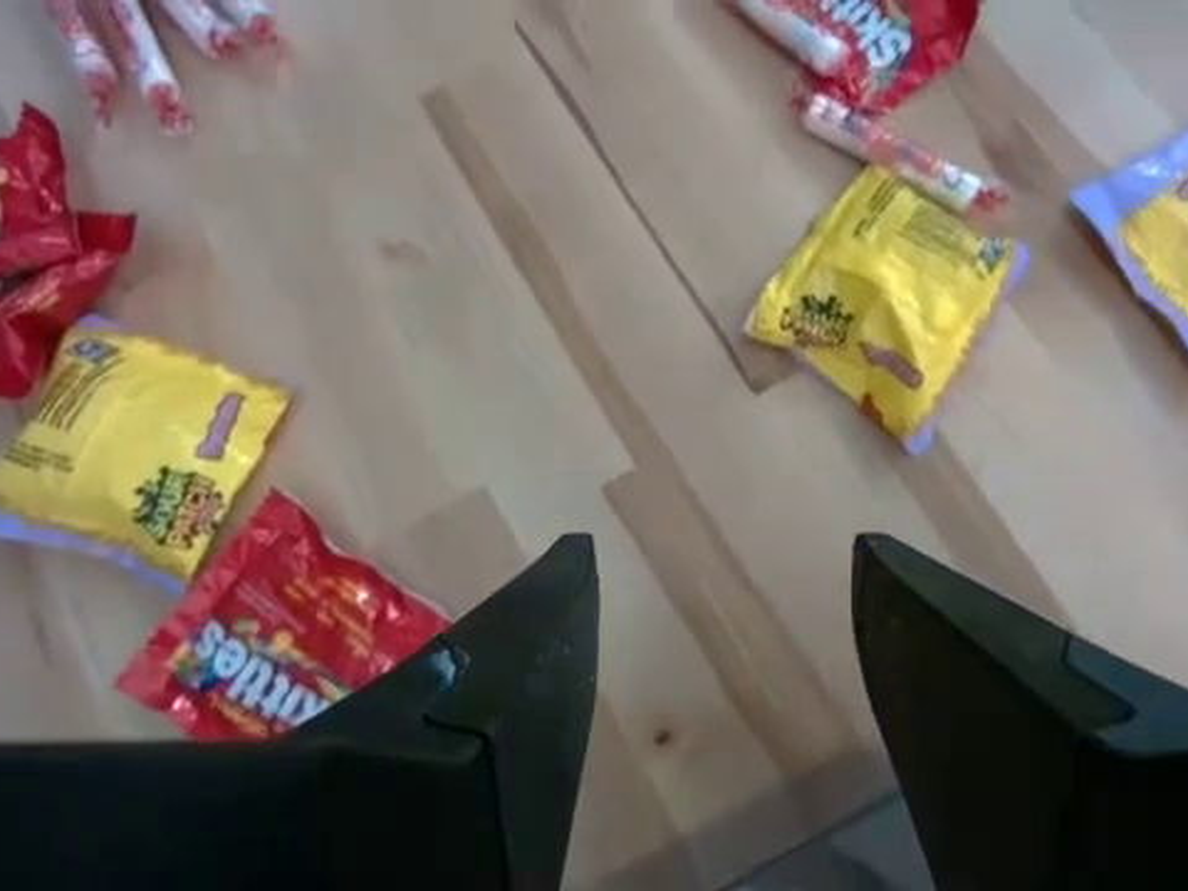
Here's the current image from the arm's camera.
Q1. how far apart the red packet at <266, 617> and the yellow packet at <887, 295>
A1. My estimate is 8.2 inches.

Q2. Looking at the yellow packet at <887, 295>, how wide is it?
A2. That'd be about 2.5 inches.

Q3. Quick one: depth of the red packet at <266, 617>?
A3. Approximately 9.4 inches.

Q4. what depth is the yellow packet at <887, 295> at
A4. 9.6 inches or so.

